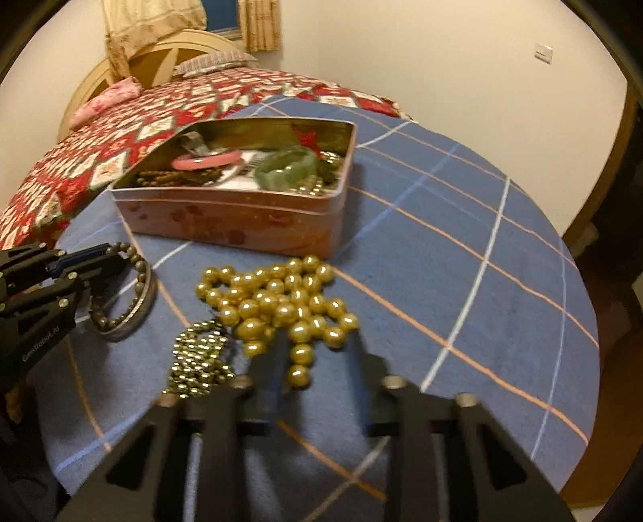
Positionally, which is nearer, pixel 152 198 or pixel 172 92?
pixel 152 198

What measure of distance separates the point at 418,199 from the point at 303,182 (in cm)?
10.9

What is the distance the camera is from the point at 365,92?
1.521m

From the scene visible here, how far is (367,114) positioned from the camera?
33.9 cm

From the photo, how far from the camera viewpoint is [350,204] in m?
0.203

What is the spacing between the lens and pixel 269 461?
0.290 feet

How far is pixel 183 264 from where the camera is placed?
161mm

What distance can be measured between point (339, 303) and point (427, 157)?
0.254 metres

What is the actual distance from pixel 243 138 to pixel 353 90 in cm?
47.4

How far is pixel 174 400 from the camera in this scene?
0.064 metres

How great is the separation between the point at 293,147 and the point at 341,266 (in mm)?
139

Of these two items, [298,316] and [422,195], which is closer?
[298,316]

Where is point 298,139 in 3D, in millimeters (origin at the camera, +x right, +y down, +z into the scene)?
(-17, -150, 244)

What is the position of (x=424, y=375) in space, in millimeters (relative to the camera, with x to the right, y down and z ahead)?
(60, 55, 116)

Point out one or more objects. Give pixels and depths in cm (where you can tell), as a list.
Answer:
- open pink tin [225,221]: 15.2 cm
- small gold ball chain [201,357]
- gold pearl necklace [277,301]

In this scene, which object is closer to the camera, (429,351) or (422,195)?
(429,351)

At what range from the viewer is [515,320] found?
0.131 meters

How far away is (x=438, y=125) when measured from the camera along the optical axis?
1148mm
